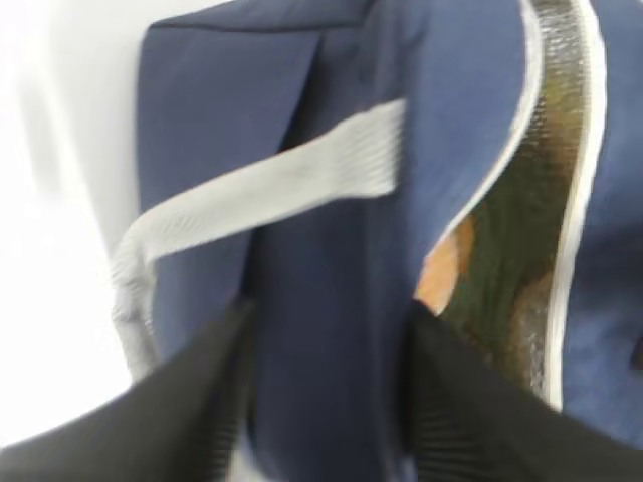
When you look at this photo, can you tell me which of the two, the point at (136,393) or the point at (18,64), is positioned farther away from the camera that took it?
Answer: the point at (18,64)
For this image, determine the depth of the point at (109,200). [cm]
Answer: 26.6 centimeters
Has the point at (78,392) got more than 50 centimeters of space between it and the camera?
Answer: no
Depth reading at the point at (49,85), in cm?
Answer: 24.5 centimeters
